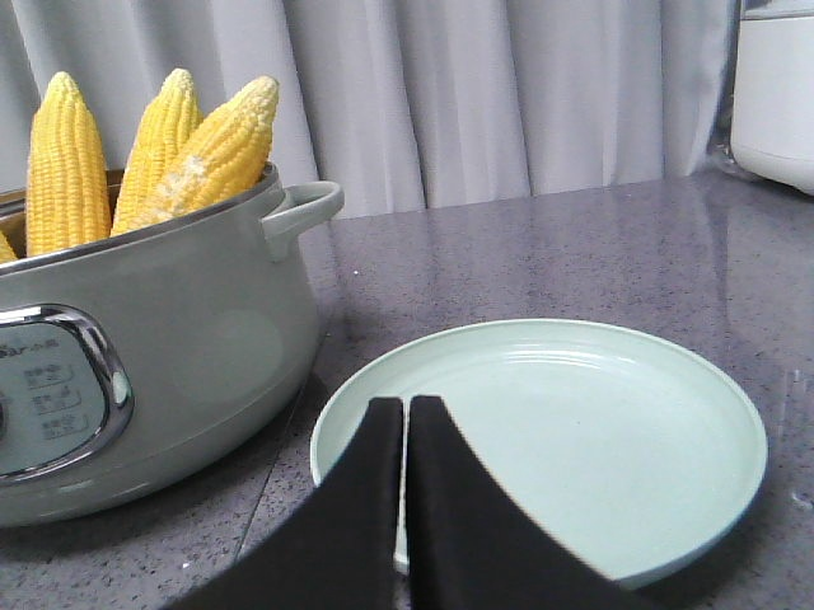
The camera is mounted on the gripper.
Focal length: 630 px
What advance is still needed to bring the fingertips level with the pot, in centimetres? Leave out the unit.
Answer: 14.4
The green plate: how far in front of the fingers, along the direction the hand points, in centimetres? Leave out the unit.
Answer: 16.3
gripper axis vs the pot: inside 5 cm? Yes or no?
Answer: no
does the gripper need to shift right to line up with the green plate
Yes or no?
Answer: yes
